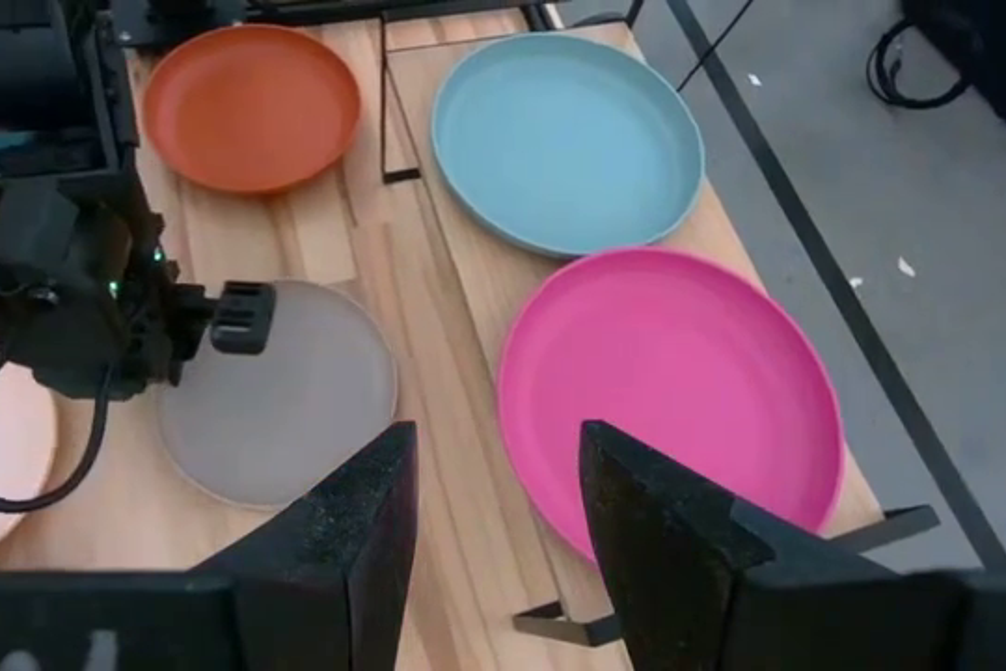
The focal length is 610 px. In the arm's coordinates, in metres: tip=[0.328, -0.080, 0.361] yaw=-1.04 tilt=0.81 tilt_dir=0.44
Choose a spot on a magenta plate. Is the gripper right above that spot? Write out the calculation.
Magenta plate: at (666, 403)
Where the gripper would land: (415, 582)
Gap right in the picture ≈ 0.142 m
Gap up in the picture ≈ 0.092 m
Picture right, in the arm's axes = (cos(yaw), sin(yaw)) = (cos(-1.04), sin(-1.04)) = (0.506, -0.862)
Picture up, in the arm's axes = (-sin(yaw), cos(yaw)) = (0.862, 0.506)
Move = gap right × picture right + gap up × picture up = 0.142 × (0.506, -0.862) + 0.092 × (0.862, 0.506) = (0.151, -0.076) m
Goal = tip + move = (0.328, -0.080) + (0.151, -0.076) = (0.479, -0.156) m
Distance to move = √(0.151² + (-0.076)²) = 0.169 m
Lined up (within 0.02 m)? 0.169 ≥ 0.02, so no
